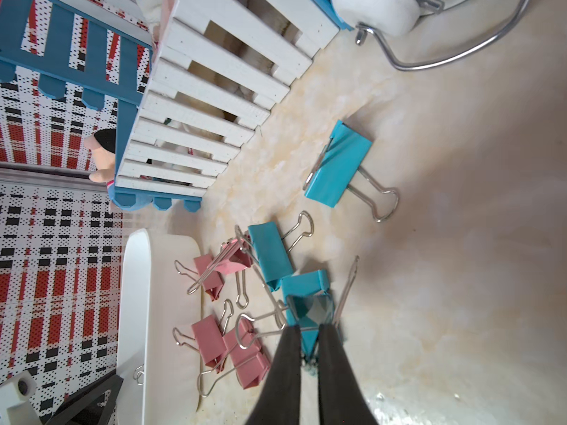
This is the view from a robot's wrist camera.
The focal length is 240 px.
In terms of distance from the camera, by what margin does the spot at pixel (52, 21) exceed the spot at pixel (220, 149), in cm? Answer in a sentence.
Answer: Relative to the spot at pixel (220, 149), the spot at pixel (52, 21) is further back by 6.3 centimeters.
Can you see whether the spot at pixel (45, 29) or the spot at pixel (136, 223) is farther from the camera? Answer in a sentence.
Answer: Of the spot at pixel (45, 29) and the spot at pixel (136, 223), the one farther from the camera is the spot at pixel (136, 223).
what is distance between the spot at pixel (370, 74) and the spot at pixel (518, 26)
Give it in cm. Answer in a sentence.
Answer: distance from the spot at pixel (370, 74) to the spot at pixel (518, 26) is roughly 7.9 centimeters
